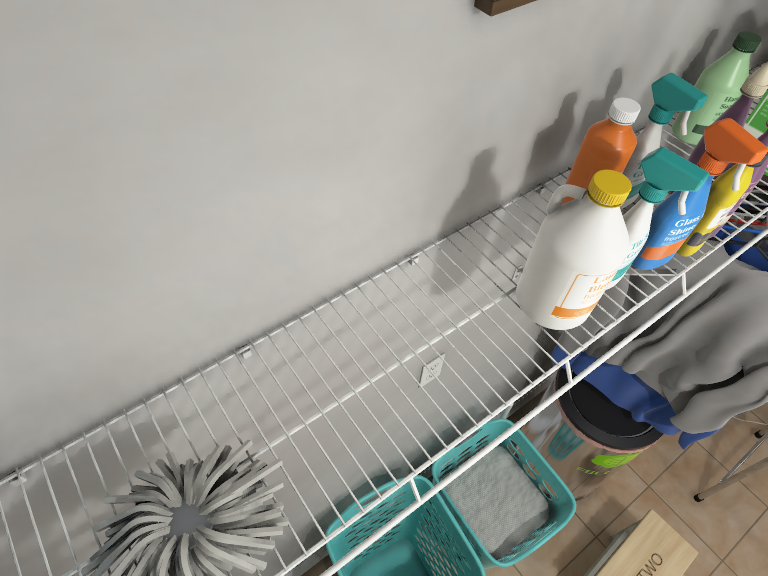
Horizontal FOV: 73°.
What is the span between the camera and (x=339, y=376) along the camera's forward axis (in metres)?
1.003

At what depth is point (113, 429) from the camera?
0.684 meters

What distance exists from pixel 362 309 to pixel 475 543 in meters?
1.114

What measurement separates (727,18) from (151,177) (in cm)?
106.2

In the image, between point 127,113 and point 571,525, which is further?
point 571,525

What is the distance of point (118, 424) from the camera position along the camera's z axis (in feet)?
2.241

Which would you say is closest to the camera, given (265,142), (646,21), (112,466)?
(265,142)

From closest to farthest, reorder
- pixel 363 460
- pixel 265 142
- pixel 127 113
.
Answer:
pixel 127 113, pixel 265 142, pixel 363 460

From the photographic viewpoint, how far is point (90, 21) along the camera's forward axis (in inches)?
14.06

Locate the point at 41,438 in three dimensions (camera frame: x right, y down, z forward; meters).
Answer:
(-0.402, 0.177, 0.612)

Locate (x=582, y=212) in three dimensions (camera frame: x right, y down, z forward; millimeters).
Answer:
(238, -91, 626)

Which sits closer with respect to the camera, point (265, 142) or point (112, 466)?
point (265, 142)

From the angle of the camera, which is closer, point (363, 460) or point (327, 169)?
point (327, 169)

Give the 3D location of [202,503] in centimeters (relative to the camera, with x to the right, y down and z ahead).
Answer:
(-19.1, 22.7, 54.9)

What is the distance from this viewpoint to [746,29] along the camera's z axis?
105.7cm

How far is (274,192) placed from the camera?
0.570 metres

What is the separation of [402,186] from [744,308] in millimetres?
863

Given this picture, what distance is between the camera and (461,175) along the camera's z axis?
778 millimetres

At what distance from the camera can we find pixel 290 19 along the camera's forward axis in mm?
445

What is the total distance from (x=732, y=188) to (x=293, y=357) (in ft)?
2.190

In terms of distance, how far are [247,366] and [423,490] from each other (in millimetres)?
1121

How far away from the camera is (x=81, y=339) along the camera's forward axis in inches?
21.48

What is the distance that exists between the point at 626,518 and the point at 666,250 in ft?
5.911
